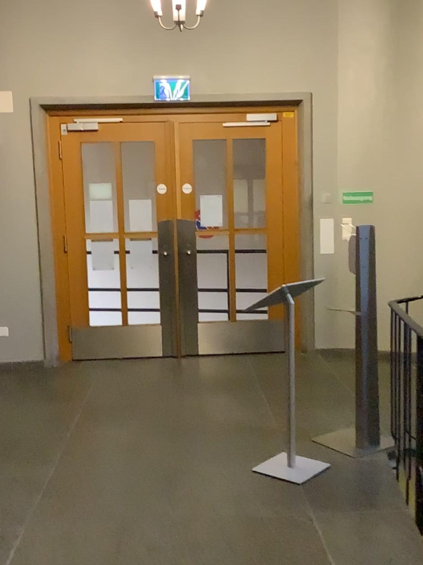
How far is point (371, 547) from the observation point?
3.09m

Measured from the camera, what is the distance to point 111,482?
3.87 meters

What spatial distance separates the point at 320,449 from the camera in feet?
14.1

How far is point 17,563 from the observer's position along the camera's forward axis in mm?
3040

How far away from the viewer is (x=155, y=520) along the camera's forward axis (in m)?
3.43

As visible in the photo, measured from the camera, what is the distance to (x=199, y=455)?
4.25m

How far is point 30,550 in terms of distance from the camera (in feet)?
10.3

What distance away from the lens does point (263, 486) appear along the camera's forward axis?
379 cm

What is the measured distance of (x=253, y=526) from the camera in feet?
10.9
